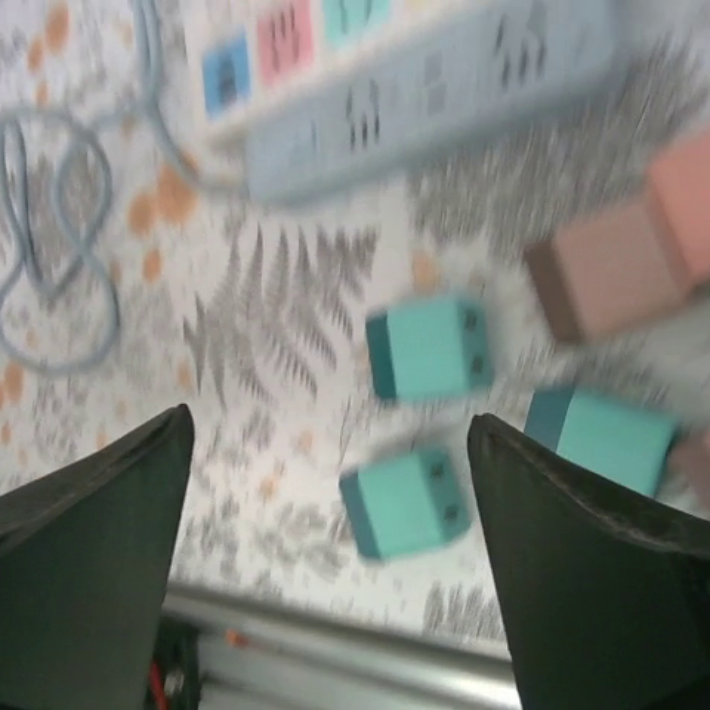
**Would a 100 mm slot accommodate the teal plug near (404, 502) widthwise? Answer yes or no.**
yes

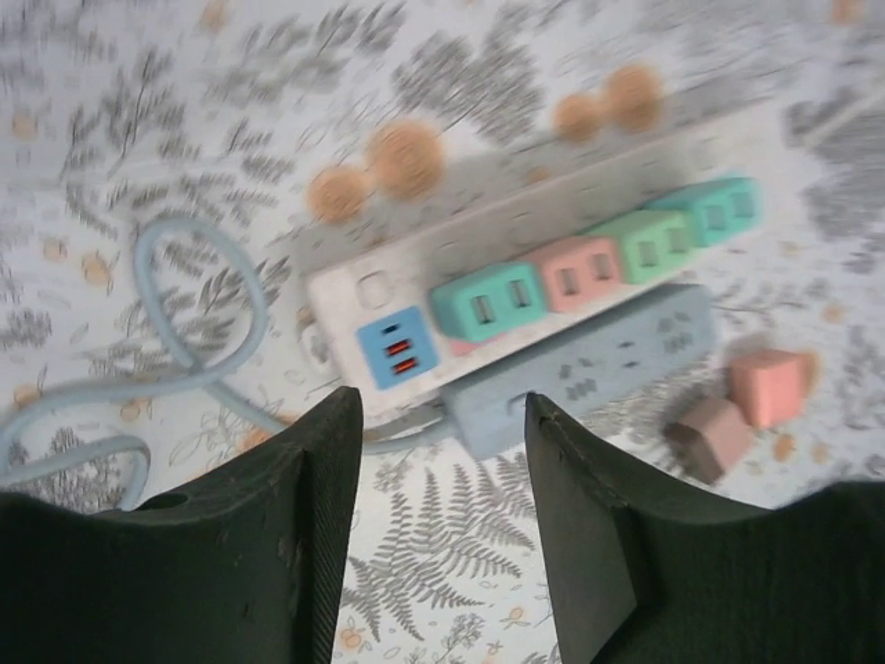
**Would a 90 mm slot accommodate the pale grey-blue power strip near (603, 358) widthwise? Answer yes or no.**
yes

